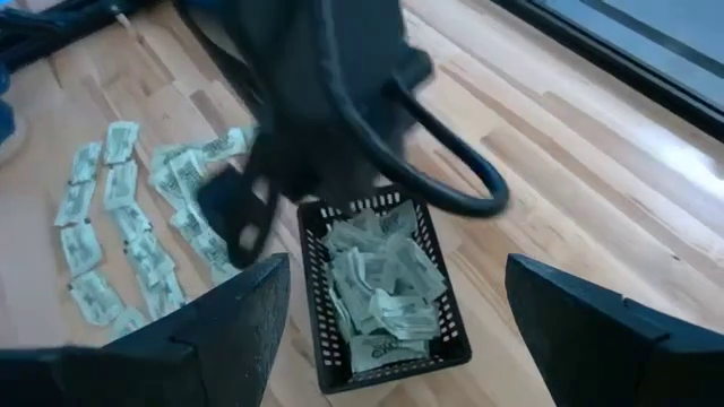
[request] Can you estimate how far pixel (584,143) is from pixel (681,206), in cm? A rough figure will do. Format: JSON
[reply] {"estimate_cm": 11}
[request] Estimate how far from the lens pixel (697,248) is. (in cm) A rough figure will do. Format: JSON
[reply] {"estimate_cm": 34}
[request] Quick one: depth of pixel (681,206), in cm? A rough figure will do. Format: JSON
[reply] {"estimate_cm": 36}
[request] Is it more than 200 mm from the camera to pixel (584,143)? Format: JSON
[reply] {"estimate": true}
